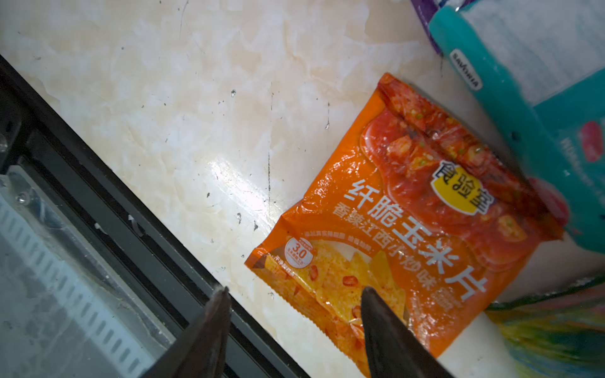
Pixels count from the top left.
Prompt: With respect to the orange snack packet at (414, 219), does a leftward slide of the gripper in the camera image move it away from it or toward it?
Response: Away from it

Prompt: To grab the teal packet at (524, 50), should the operator jog the gripper to the right or left, as seen in the camera image?
Response: Right

Prompt: Printed on a clear overhead transparency and flipped over, which side of the teal packet at (524, 50) would the orange snack packet at (414, 219) show up on, right or left?
Response: Right

Prompt: Which is safer from a crop that removes the bottom part of the photo, the teal packet at (524, 50) or the orange snack packet at (414, 219)?
Response: The teal packet

